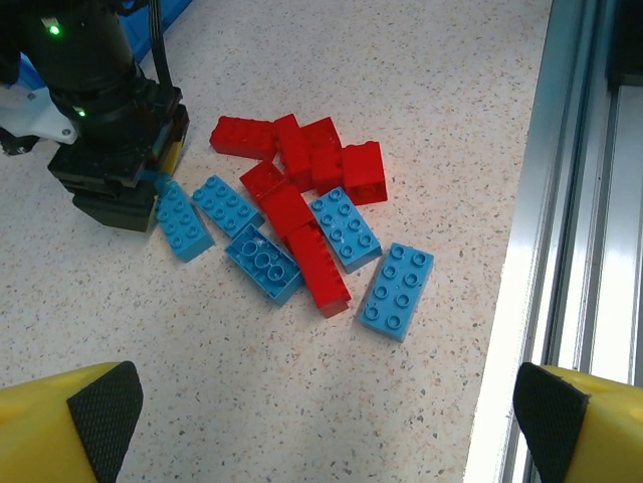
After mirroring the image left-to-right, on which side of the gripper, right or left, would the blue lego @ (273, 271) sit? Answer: Right
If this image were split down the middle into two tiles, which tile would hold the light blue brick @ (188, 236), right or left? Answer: Left
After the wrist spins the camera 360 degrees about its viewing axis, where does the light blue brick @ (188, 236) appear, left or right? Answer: Left
